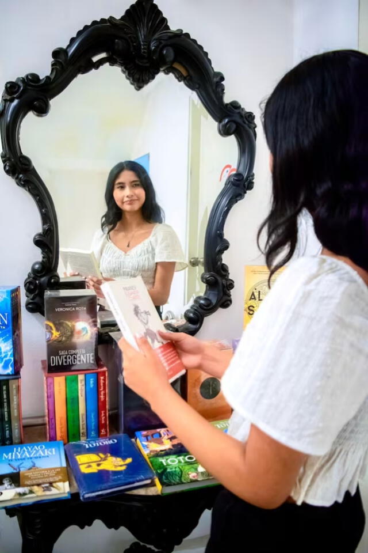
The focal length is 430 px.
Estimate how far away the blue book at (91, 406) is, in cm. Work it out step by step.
Endpoints: (91, 373), (92, 439)
Actual size ≈ 18.5 cm
Size in the image = √((92 − 91)² + (439 − 373)²) = 66 px
Depth = focal length × actual size ÷ size in the image = 430 × 18.5 ÷ 66 = 120.5 cm
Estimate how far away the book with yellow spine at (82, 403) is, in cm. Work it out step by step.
Endpoints: (81, 373), (83, 440)
Actual size ≈ 18.6 cm
Size in the image = √((83 − 81)² + (440 − 373)²) = 67 px
Depth = focal length × actual size ÷ size in the image = 430 × 18.6 ÷ 67 = 119.4 cm
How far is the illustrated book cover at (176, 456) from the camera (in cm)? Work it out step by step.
Endpoints: (135, 438), (228, 426)
Actual size ≈ 23.8 cm
Size in the image = √((228 − 135)² + (438 − 426)²) = 94 px
Depth = focal length × actual size ÷ size in the image = 430 × 23.8 ÷ 94 = 108.9 cm
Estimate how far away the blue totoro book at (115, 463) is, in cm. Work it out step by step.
Endpoints: (71, 473), (143, 455)
Actual size ≈ 18.1 cm
Size in the image = √((143 − 71)² + (473 − 455)²) = 74 px
Depth = focal length × actual size ÷ size in the image = 430 × 18.1 ÷ 74 = 105.2 cm
